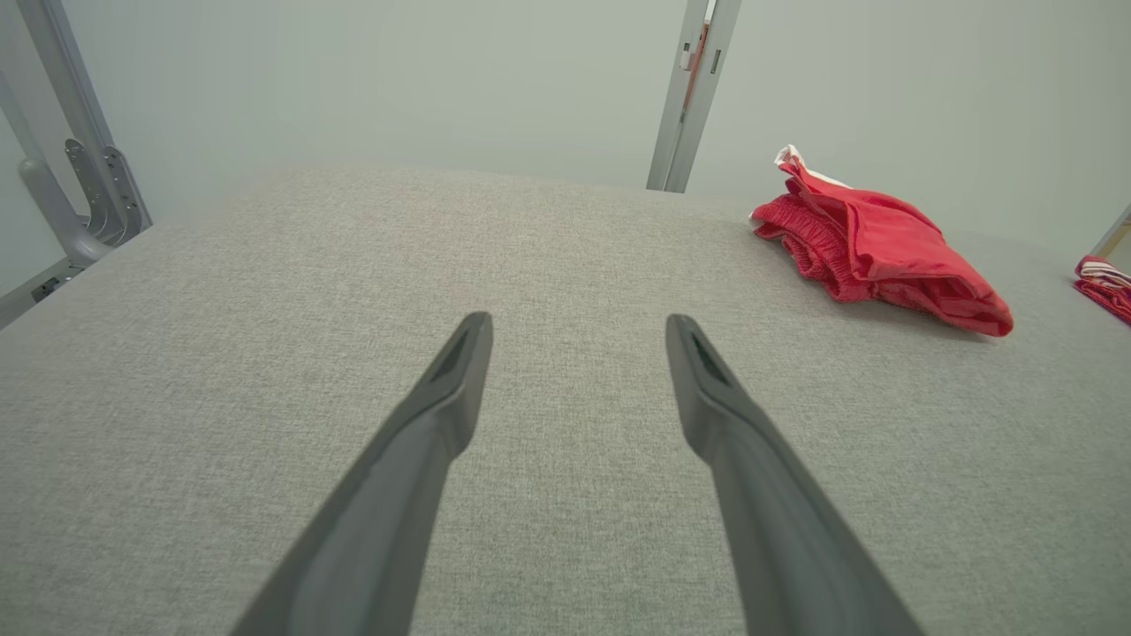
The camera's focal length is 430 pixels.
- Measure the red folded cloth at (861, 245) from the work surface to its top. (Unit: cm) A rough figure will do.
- 5 cm
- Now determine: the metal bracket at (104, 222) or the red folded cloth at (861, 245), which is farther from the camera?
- The metal bracket
